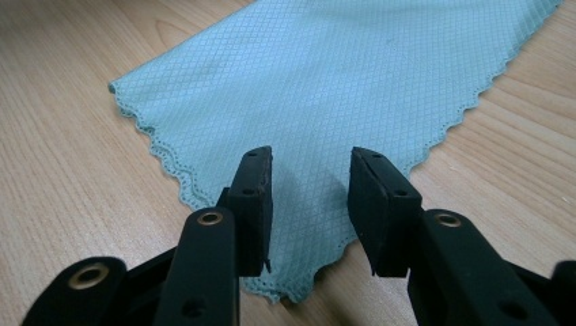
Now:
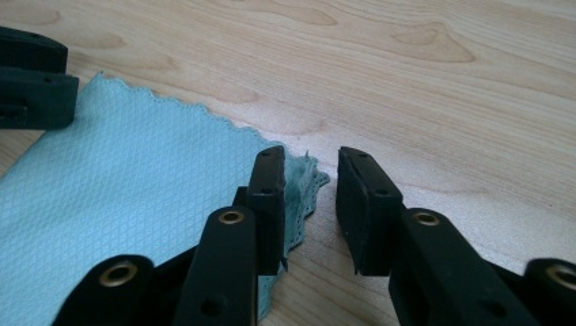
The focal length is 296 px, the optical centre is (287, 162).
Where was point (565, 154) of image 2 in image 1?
out of view
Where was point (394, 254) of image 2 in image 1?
on the gripper
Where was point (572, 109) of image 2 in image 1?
out of view
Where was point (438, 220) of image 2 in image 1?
on the gripper
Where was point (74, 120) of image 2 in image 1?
out of view
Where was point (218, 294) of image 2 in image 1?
on the gripper
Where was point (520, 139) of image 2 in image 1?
out of view
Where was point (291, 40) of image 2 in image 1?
out of view
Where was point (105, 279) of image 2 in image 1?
on the gripper
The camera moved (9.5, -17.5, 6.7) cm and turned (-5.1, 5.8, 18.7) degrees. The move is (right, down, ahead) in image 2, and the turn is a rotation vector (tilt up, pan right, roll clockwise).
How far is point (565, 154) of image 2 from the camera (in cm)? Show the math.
In image 1: out of view, so can't triangulate
Estimated depth ≈ 11.2 cm
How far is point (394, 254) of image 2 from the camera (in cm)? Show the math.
In image 1: it moves with the camera, so can't triangulate
Estimated depth ≈ 7.3 cm
